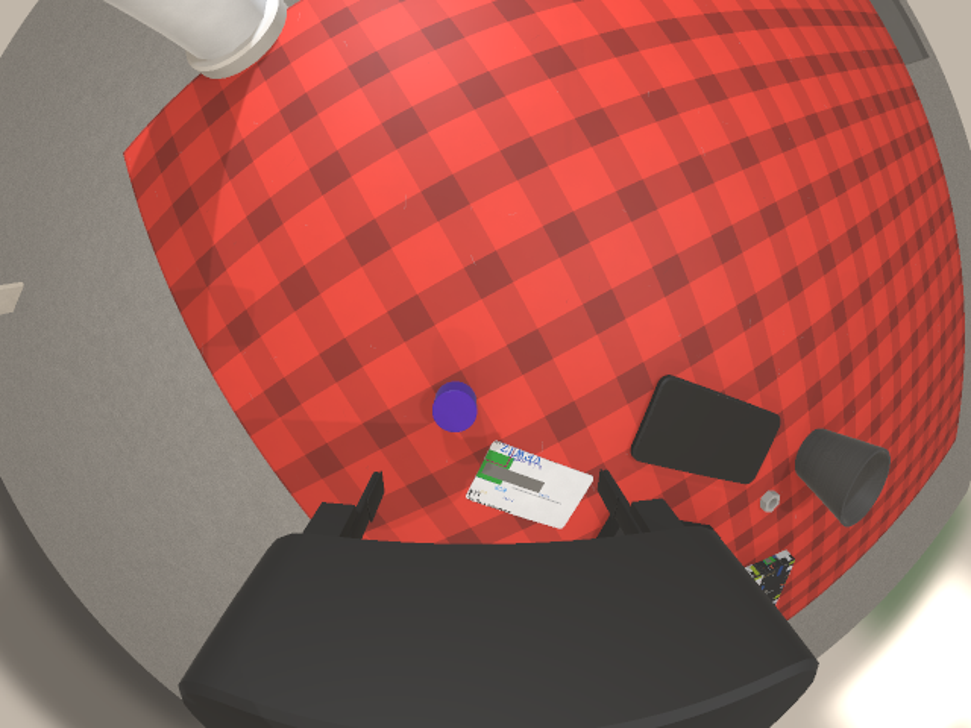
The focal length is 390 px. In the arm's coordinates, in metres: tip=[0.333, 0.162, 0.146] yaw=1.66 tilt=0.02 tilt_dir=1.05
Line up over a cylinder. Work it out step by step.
Cylinder: pixel (454, 407)
Going straight down, the gripper lands at: (484, 410)
Gap right in the picture: about -0.020 m
Gap up in the picture: about 0.010 m
Picture right, in the arm's axes = (cos(yaw), sin(yaw)) = (cos(1.66), sin(1.66)) = (-0.089, 0.996)
Picture up, in the arm's axes = (-sin(yaw), cos(yaw)) = (-0.996, -0.089)
Move = gap right * picture right + gap up * picture up = -0.020 * (-0.089, 0.996) + 0.010 * (-0.996, -0.089) = (-0.008, -0.021) m
Goal = tip + move = (0.333, 0.162) + (-0.008, -0.021) = (0.325, 0.141) m
Length of the move = sqrt((-0.008)^2 + (-0.021)^2) = 0.022 m
Lined up before moving (within 0.02 m)? 0.022 >= 0.02, so no
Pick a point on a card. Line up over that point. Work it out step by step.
Card: pixel (528, 486)
Going straight down, the gripper lands at: (484, 410)
Gap right in the picture: about 0.034 m
Gap up in the picture: about -0.062 m
Picture right, in the arm's axes = (cos(yaw), sin(yaw)) = (cos(1.66), sin(1.66)) = (-0.089, 0.996)
Picture up, in the arm's axes = (-sin(yaw), cos(yaw)) = (-0.996, -0.089)
Move = gap right * picture right + gap up * picture up = 0.034 * (-0.089, 0.996) + (-0.062) * (-0.996, -0.089) = (0.059, 0.039) m
Goal = tip + move = (0.333, 0.162) + (0.059, 0.039) = (0.392, 0.201) m
Length of the move = sqrt(0.059^2 + 0.039^2) = 0.071 m
Lined up before moving (within 0.02 m)? 0.071 >= 0.02, so no
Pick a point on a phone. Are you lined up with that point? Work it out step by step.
Phone: pixel (704, 433)
Going straight down, the gripper lands at: (484, 410)
Gap right in the picture: about 0.175 m
Gap up in the picture: about -0.023 m
Picture right, in the arm's axes = (cos(yaw), sin(yaw)) = (cos(1.66), sin(1.66)) = (-0.089, 0.996)
Picture up, in the arm's axes = (-sin(yaw), cos(yaw)) = (-0.996, -0.089)
Move = gap right * picture right + gap up * picture up = 0.175 * (-0.089, 0.996) + (-0.023) * (-0.996, -0.089) = (0.007, 0.176) m
Goal = tip + move = (0.333, 0.162) + (0.007, 0.176) = (0.340, 0.338) m
Length of the move = sqrt(0.007^2 + 0.176^2) = 0.176 m
Lined up (within 0.02 m)? 0.176 >= 0.02, so no
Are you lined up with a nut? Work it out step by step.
Nut: pixel (769, 501)
Going straight down, the gripper lands at: (484, 410)
Gap right in the picture: about 0.280 m
Gap up in the picture: about -0.105 m
Picture right, in the arm's axes = (cos(yaw), sin(yaw)) = (cos(1.66), sin(1.66)) = (-0.089, 0.996)
Picture up, in the arm's axes = (-sin(yaw), cos(yaw)) = (-0.996, -0.089)
Move = gap right * picture right + gap up * picture up = 0.280 * (-0.089, 0.996) + (-0.105) * (-0.996, -0.089) = (0.080, 0.288) m
Goal = tip + move = (0.333, 0.162) + (0.080, 0.288) = (0.413, 0.450) m
Length of the move = sqrt(0.080^2 + 0.288^2) = 0.299 m
Lined up (within 0.02 m)? 0.299 >= 0.02, so no
